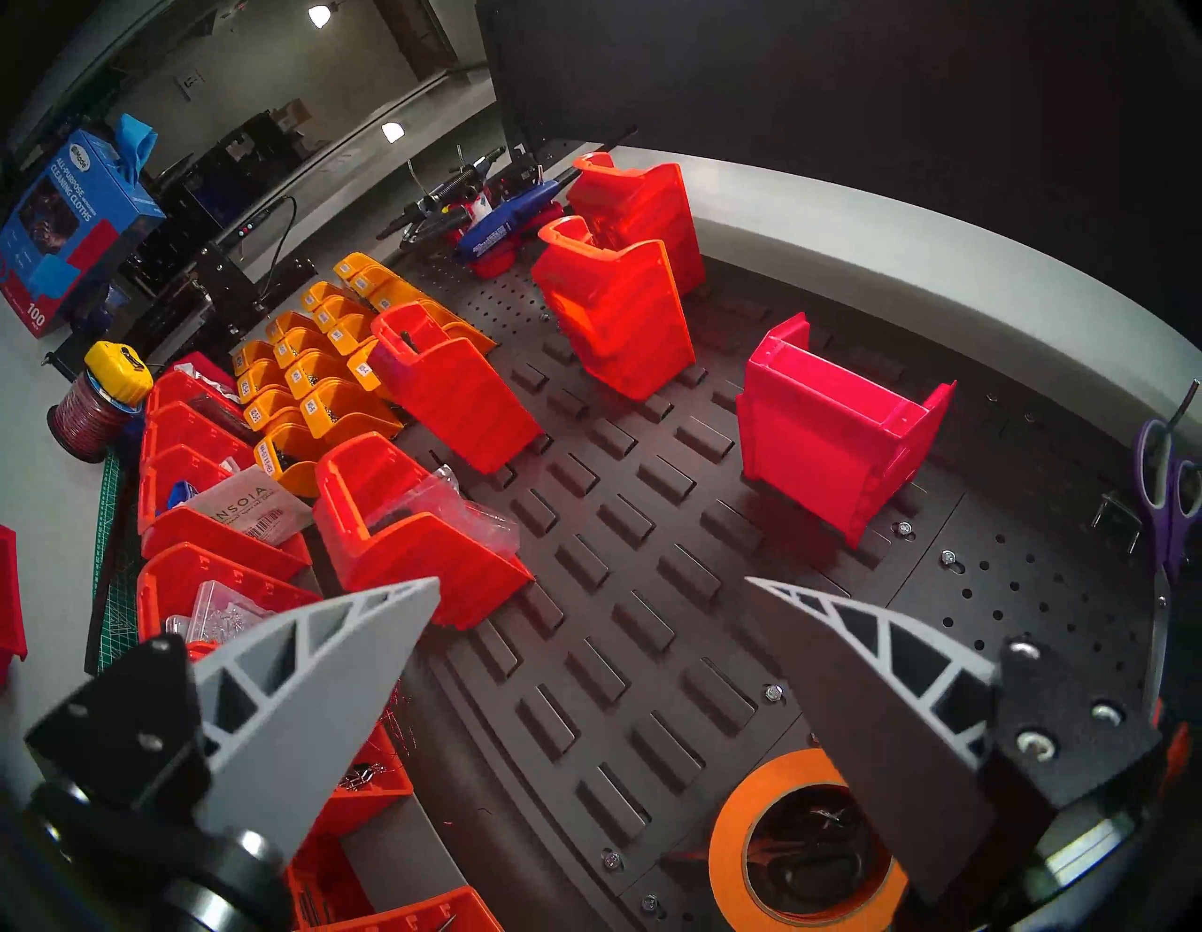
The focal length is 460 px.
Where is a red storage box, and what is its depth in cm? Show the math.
Position in the image: (360, 474)
Opposite edges: (318, 464), (480, 621)
Size in pixels = √((480 - 318)² + (621 - 464)²) = 226 px
Physical size ≈ 17.5 cm
Depth = focal length × physical size / size in pixels = 460 × 17.5 / 226 = 35.6 cm
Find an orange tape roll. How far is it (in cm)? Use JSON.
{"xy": [728, 868], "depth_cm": 20.2}
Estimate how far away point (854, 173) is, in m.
0.49
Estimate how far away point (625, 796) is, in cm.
28.3
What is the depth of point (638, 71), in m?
0.60
